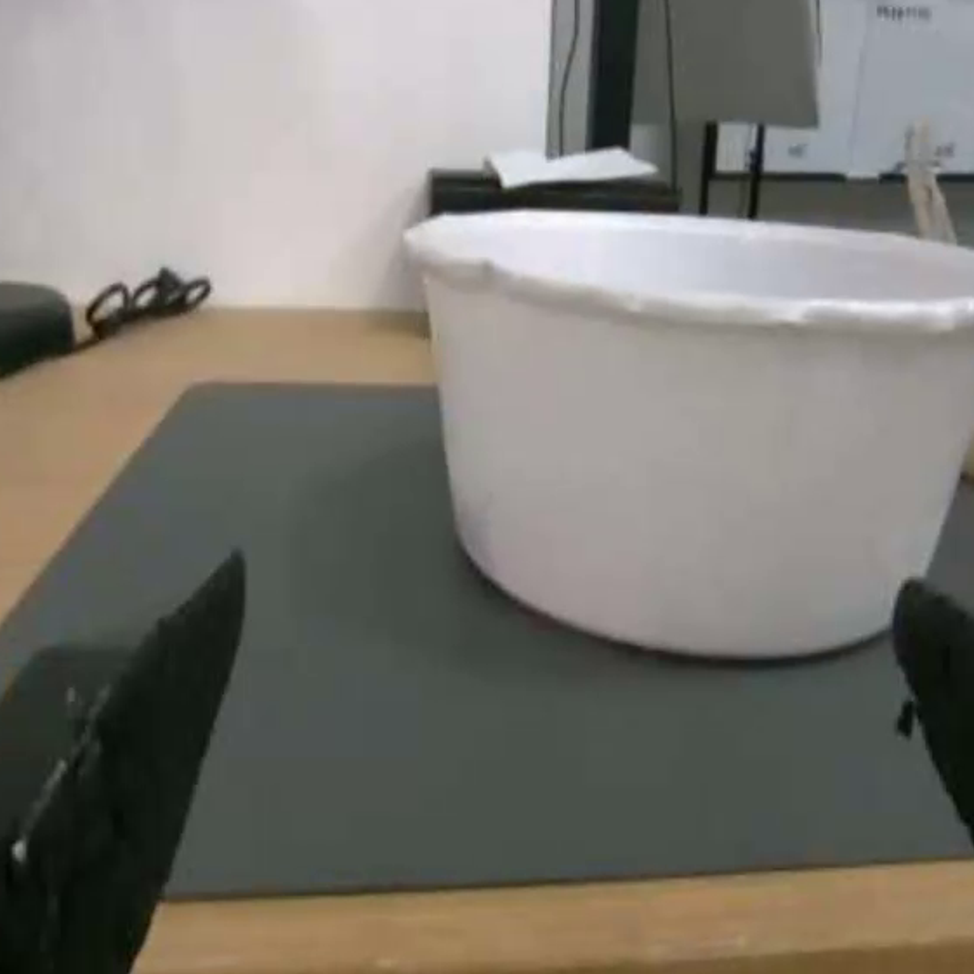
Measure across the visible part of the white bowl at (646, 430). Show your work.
Actual size ≈ 17.9 cm
Edges: (441, 412), (962, 459)
Size in the image = √((962 - 441)² + (459 - 412)²) = 523 px
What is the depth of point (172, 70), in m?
0.745
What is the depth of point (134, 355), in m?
0.613
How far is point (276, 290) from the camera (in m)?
0.801
